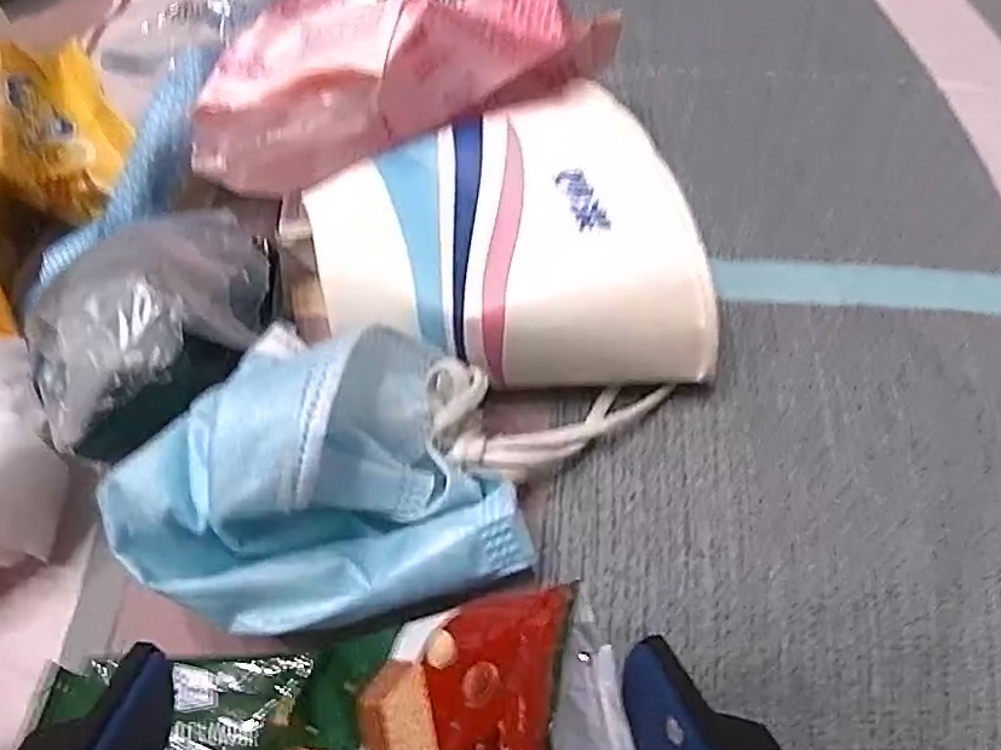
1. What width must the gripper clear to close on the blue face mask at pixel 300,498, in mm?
Roughly 70 mm
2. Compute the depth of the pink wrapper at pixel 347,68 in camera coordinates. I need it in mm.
Roughly 157 mm
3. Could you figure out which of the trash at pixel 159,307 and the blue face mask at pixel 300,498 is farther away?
The trash
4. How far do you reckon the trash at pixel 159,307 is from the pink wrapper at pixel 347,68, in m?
Roughly 0.071 m
